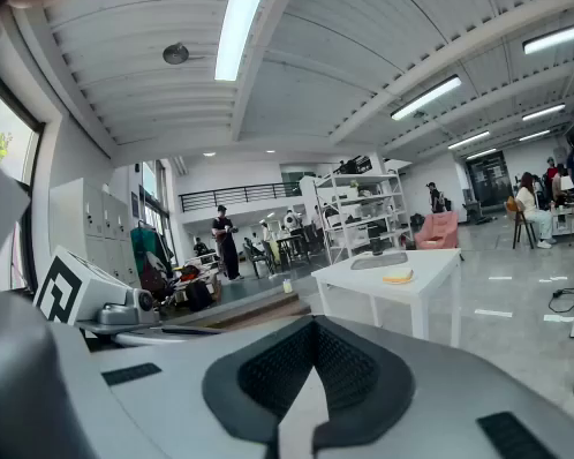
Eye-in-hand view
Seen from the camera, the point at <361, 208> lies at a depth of 332 cm.
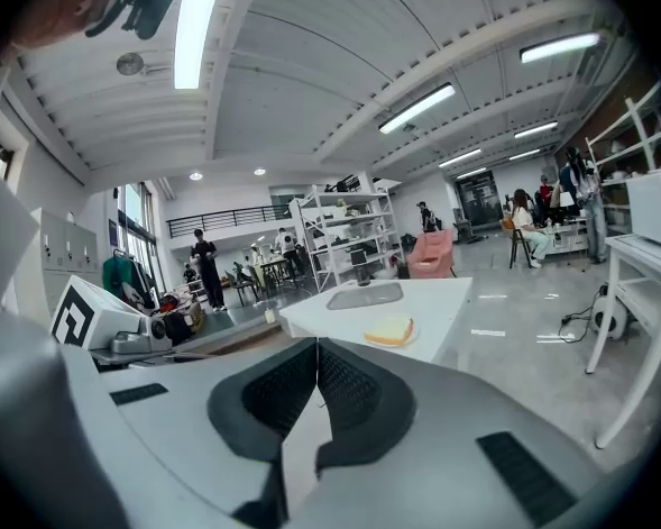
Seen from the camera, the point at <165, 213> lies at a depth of 506 cm.
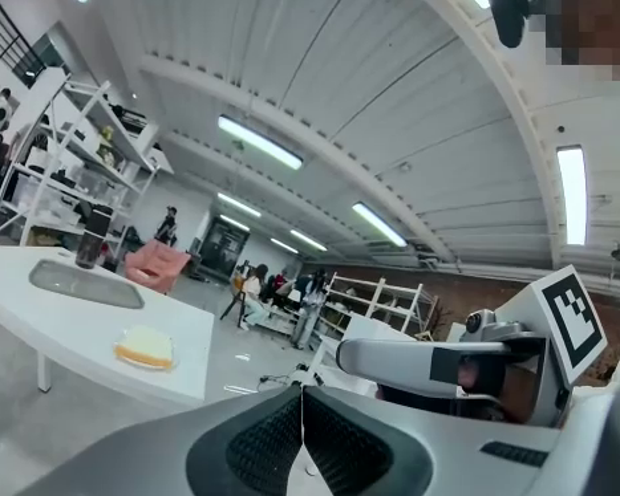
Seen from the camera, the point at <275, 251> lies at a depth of 561 cm.
